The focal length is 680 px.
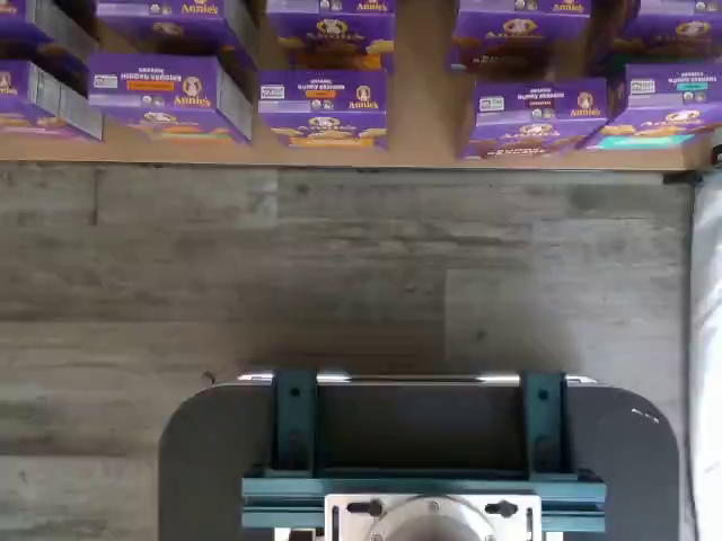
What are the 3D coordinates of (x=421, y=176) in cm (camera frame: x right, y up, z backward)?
(7.4, 15.6, -99.3)

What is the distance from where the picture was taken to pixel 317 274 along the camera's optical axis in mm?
1001

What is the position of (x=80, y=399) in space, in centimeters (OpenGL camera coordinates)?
(-43.0, -17.3, -101.5)

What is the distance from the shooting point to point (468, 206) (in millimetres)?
991

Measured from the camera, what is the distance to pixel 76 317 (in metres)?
1.015

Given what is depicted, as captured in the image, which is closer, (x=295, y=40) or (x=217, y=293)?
(x=295, y=40)

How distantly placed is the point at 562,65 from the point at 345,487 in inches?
23.48

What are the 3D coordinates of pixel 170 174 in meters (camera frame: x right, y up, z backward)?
(-0.295, 0.161, -1.008)

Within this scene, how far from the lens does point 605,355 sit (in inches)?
38.72

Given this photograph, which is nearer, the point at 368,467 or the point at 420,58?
the point at 368,467

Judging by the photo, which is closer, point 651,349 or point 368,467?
point 368,467

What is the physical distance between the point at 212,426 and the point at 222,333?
0.348m

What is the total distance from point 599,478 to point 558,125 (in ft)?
1.192

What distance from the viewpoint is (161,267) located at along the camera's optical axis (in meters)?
1.010

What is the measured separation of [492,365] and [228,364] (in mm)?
388

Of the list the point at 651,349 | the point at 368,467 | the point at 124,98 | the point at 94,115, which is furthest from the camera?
the point at 651,349

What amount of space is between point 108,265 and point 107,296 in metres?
0.047

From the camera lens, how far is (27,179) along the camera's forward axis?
101.6cm

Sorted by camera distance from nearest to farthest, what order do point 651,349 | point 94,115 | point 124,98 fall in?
1. point 124,98
2. point 94,115
3. point 651,349

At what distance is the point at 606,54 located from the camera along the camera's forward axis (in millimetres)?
785

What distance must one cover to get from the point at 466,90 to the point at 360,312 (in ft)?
1.130

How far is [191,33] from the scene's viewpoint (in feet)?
2.597

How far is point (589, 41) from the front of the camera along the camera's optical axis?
847 mm
